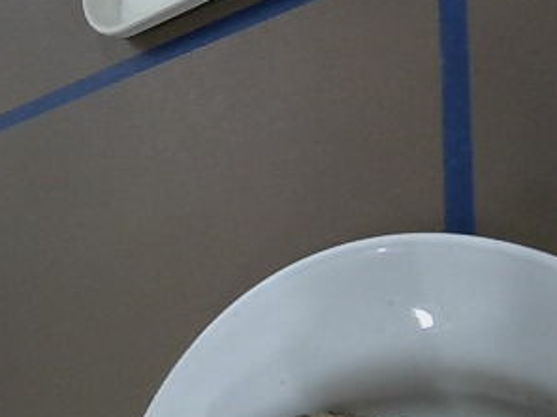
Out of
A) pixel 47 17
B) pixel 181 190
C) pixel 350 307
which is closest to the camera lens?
pixel 350 307

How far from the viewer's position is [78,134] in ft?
1.377

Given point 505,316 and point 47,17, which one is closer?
point 505,316

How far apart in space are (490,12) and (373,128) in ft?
0.176

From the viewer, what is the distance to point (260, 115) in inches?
13.32

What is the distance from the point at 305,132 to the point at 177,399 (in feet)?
0.350

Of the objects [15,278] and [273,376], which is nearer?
[273,376]

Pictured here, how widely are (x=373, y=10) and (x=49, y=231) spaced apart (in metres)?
0.195

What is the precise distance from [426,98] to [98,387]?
0.184 m

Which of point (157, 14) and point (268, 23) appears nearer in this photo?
point (268, 23)

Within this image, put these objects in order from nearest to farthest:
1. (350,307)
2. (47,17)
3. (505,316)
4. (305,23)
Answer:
1. (505,316)
2. (350,307)
3. (305,23)
4. (47,17)

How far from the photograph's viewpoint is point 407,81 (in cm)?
29.5

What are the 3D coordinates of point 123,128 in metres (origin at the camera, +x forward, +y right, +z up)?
(0.396, -0.071, 0.037)

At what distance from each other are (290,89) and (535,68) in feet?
0.323

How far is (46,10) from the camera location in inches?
18.51

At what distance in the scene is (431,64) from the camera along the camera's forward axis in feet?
0.951

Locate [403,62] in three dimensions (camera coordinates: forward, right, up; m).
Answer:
(0.298, 0.043, 0.050)

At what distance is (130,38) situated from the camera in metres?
0.410

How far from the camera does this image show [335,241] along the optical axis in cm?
29.9

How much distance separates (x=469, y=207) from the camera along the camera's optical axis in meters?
0.268

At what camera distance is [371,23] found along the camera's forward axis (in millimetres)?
312

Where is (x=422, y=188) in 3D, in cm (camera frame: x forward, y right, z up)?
(28.1, 4.6, 0.6)
